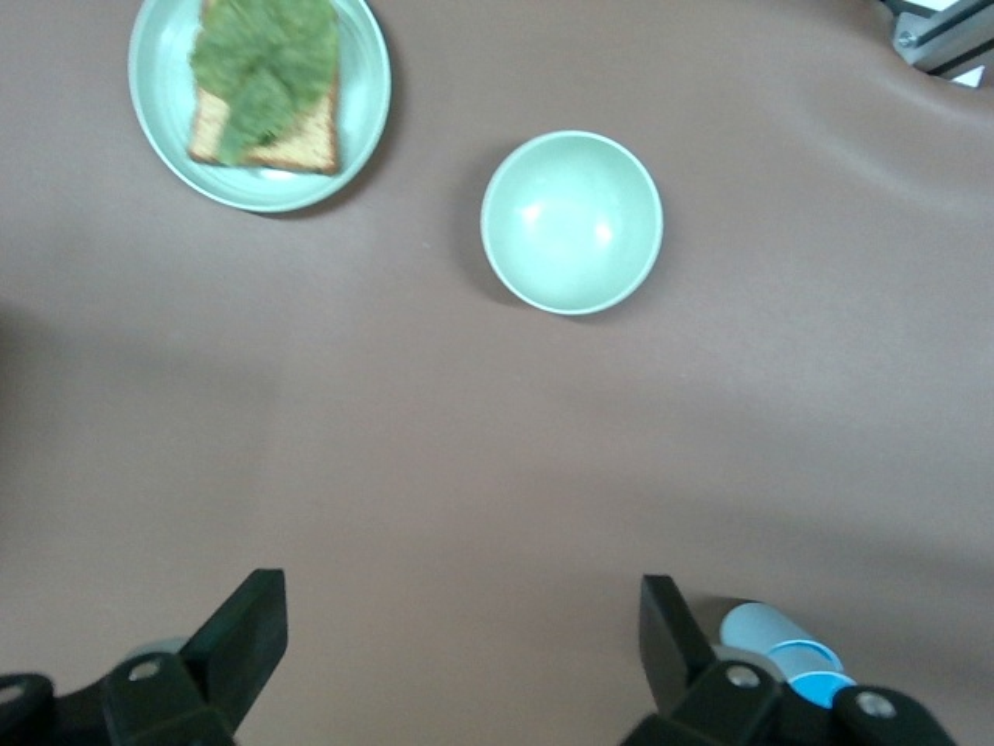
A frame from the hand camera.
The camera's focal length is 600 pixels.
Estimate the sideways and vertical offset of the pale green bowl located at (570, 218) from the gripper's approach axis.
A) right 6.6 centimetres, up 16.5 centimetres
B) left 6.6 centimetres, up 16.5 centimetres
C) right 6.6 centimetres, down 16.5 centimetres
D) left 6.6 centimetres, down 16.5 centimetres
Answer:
A) right 6.6 centimetres, up 16.5 centimetres
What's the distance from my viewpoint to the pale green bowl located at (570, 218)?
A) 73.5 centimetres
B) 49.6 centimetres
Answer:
B) 49.6 centimetres
